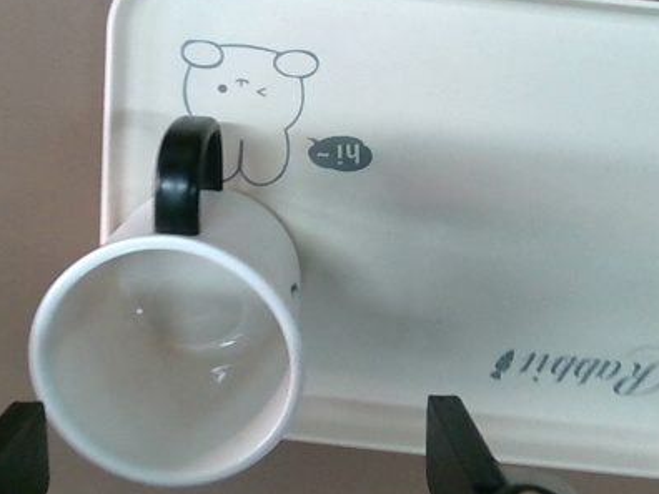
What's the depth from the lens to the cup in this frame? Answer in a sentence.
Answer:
The distance between the camera and the cup comes out to 27.9 cm.
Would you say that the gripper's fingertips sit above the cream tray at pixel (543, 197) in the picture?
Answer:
Nope.
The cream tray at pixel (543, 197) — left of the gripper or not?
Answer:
nope
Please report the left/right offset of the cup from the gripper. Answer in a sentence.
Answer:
Measured left/right from the fingertips, the cup sits 3.9 cm to the left.
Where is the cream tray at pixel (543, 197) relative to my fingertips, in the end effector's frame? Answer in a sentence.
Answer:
Using the gripper's own axes, the move from the fingertips to the cream tray at pixel (543, 197) is 12.8 cm to the right, 3.9 cm up and 13.0 cm forward.
